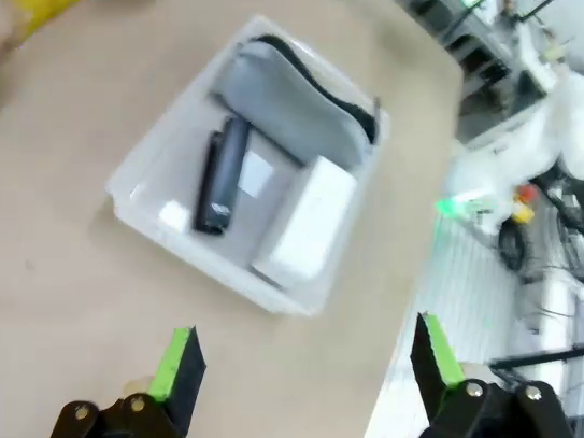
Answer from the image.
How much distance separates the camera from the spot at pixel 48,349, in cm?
~28.1 centimeters.
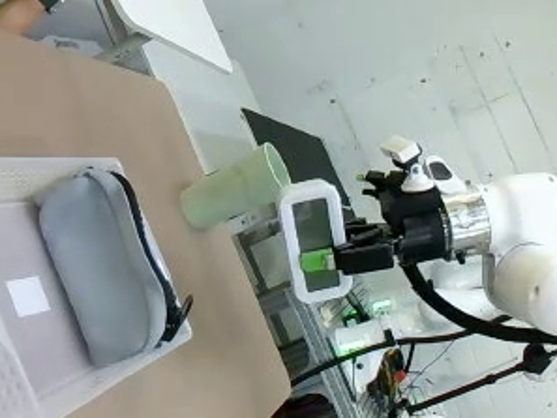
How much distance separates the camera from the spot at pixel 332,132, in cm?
~315.4 centimeters.
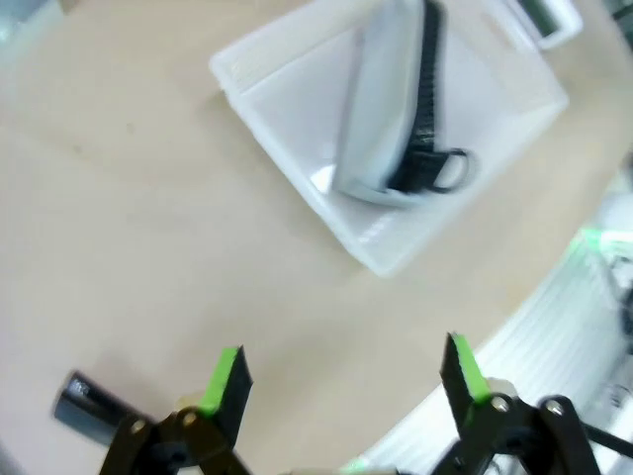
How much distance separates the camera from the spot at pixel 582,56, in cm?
~41.4 centimeters.
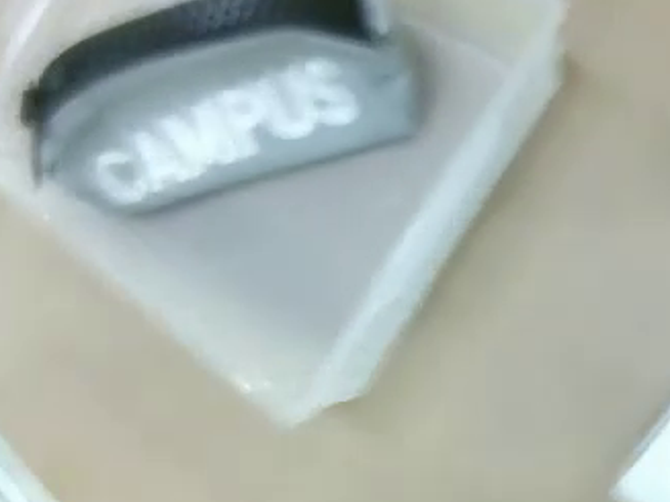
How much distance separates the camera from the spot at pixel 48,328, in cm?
~46.1 centimeters.
